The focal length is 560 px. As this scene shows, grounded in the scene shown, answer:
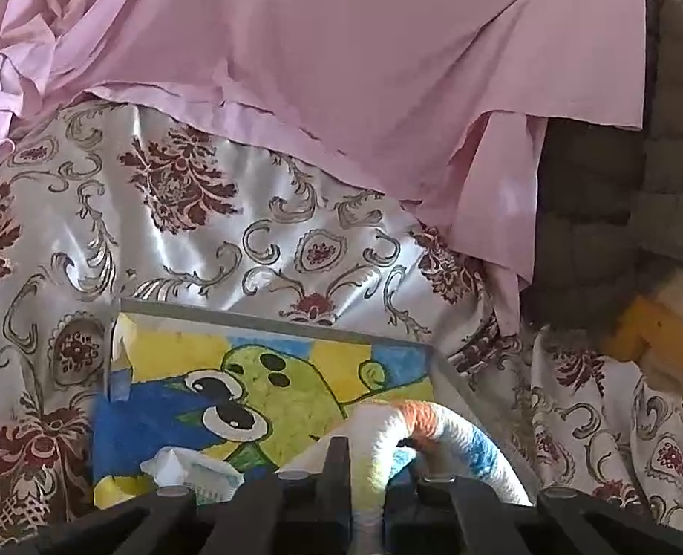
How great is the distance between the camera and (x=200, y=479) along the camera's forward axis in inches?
12.04

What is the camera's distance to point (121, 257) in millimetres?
527

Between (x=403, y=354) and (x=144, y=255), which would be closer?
(x=144, y=255)

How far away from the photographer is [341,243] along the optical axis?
0.66 meters

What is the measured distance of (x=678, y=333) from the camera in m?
0.67

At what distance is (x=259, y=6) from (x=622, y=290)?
765mm

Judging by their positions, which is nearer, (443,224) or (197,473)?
(197,473)

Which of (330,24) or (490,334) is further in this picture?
(330,24)

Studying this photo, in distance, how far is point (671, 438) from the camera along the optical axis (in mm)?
478

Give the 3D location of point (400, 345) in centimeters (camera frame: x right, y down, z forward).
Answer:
(6.5, 7.4, 60.7)

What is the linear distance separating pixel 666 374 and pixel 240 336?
22.19 inches

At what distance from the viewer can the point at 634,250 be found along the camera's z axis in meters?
0.73

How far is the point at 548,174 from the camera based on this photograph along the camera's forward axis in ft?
2.71

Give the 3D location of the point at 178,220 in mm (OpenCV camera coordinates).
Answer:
(-185, -67, 614)

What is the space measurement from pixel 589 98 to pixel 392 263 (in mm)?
431

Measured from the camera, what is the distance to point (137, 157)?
629 mm

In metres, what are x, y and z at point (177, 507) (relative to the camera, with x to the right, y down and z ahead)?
(-0.028, 0.038, 0.085)

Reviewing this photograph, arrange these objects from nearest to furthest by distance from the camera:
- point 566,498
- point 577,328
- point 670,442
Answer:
point 566,498 < point 670,442 < point 577,328

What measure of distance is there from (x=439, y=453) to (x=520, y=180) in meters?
0.74

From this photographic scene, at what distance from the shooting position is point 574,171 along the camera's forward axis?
0.81 metres

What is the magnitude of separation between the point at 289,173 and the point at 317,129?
0.945ft

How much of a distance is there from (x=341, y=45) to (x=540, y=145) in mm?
412

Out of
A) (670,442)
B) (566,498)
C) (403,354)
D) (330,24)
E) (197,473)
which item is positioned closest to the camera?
(566,498)
